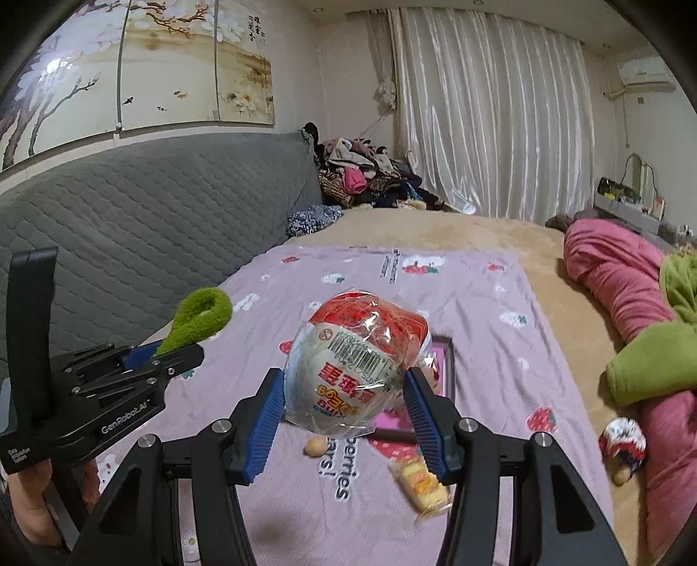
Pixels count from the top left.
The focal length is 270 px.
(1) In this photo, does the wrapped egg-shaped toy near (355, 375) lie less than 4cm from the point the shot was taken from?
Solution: no
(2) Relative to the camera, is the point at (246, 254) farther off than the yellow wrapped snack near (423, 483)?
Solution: yes
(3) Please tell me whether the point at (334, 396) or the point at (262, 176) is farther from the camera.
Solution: the point at (262, 176)
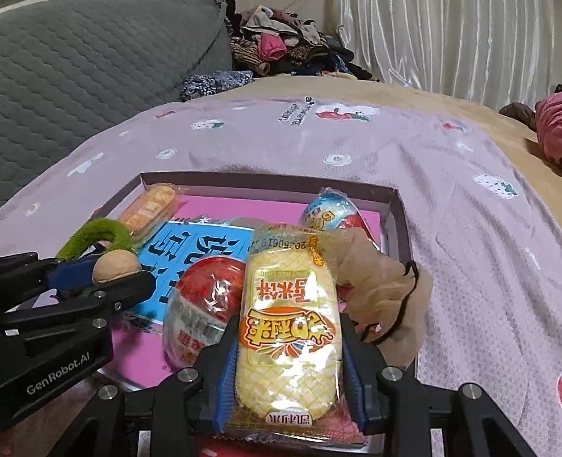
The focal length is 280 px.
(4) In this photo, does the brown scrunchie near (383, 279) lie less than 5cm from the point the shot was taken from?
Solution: no
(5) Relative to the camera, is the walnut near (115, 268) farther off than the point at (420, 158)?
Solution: no
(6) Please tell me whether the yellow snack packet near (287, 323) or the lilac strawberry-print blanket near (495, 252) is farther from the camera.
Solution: the lilac strawberry-print blanket
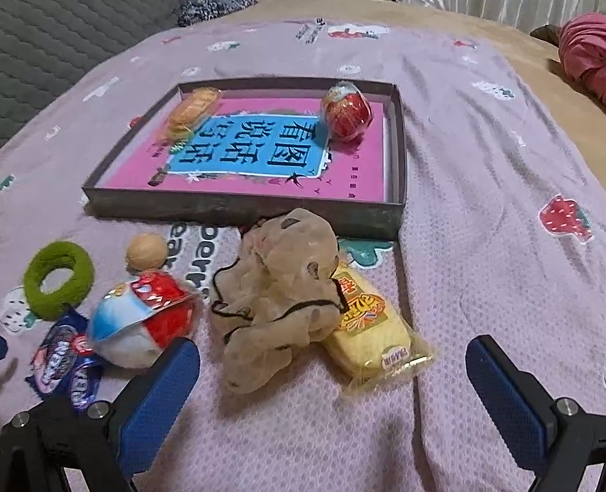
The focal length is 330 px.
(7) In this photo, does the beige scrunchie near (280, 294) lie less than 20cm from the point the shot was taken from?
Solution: yes
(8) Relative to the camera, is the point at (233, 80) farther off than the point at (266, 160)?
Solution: yes
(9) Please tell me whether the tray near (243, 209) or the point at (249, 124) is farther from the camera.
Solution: the point at (249, 124)
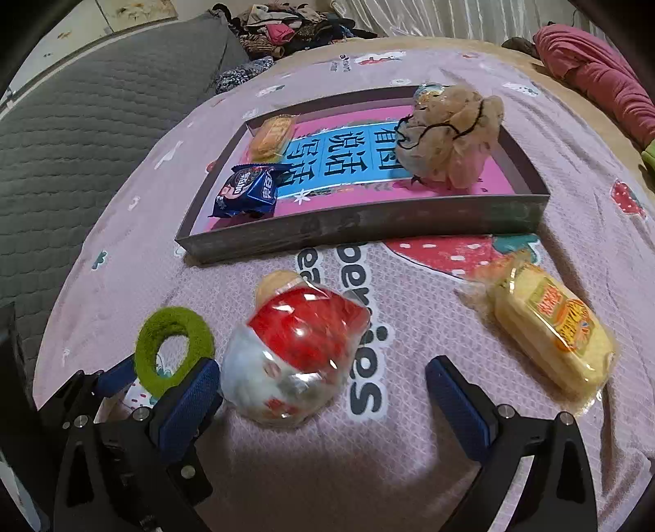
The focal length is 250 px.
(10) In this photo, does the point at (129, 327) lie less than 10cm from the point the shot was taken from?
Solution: no
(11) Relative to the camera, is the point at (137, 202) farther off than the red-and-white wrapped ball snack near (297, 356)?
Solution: yes
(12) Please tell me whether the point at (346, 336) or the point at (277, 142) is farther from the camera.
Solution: the point at (277, 142)
